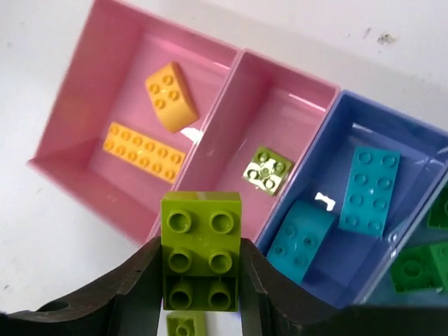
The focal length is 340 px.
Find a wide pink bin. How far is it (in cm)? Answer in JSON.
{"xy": [126, 43], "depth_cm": 33.4}
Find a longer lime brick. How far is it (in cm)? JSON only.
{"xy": [200, 221], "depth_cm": 13.2}
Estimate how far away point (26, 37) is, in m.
0.417
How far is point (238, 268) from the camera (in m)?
0.131
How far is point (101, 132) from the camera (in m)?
0.365
